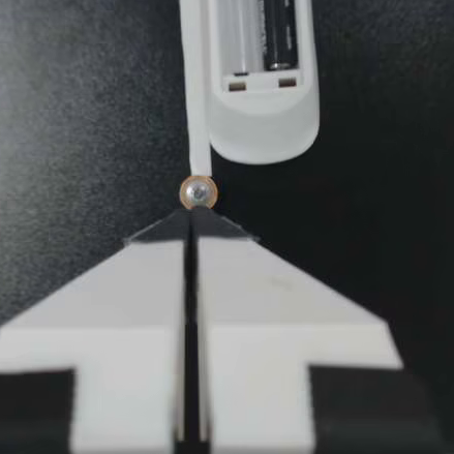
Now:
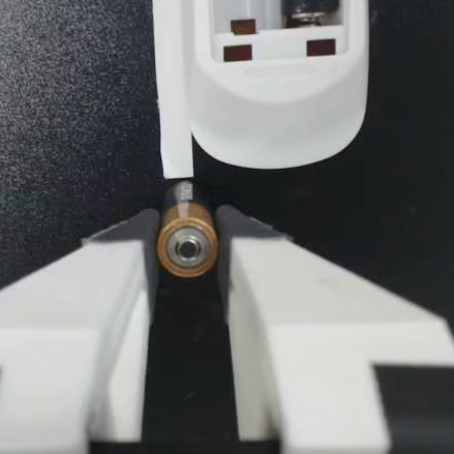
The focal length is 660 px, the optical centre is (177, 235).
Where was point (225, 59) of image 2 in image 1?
[230, 90]
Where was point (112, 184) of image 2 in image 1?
[157, 179]
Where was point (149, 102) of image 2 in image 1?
[182, 125]
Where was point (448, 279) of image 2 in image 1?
[384, 244]
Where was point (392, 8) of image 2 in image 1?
[334, 67]
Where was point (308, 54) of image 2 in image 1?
[279, 86]
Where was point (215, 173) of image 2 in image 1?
[225, 171]
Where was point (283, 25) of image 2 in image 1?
[264, 70]
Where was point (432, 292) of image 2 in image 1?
[374, 253]
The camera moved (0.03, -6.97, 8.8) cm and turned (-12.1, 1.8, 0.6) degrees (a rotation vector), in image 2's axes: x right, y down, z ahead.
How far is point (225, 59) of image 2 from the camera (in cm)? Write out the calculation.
In image 1: (230, 90)
Lens distortion: small
Corrected for the turn = (230, 90) rotated by (12.1, -1.8, -0.6) degrees = (210, -66)
Parallax in y = -66 - 59 = -125 px
Pixels from centre = -66 - 235 = -301 px
Depth = (focal length * move down - pixels from centre * move ahead) / parallax = (660 * (-6.97) - (-301) * 8.8) / (-125) = (-4600.2 - (-2648.8)) / (-125) = -1951.4 / (-125) = 15.6 cm
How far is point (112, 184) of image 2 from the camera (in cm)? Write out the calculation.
In image 1: (157, 179)
Lens distortion: small
Corrected for the turn = (157, 179) rotated by (12.1, -1.8, -0.6) degrees = (134, 34)
Parallax in y = 34 - 184 = -150 px
Pixels from centre = 34 - 235 = -201 px
Depth = (focal length * move down - pixels from centre * move ahead) / parallax = (660 * (-6.97) - (-201) * 8.8) / (-150) = (-4600.2 - (-1768.8)) / (-150) = -2831.4 / (-150) = 18.9 cm
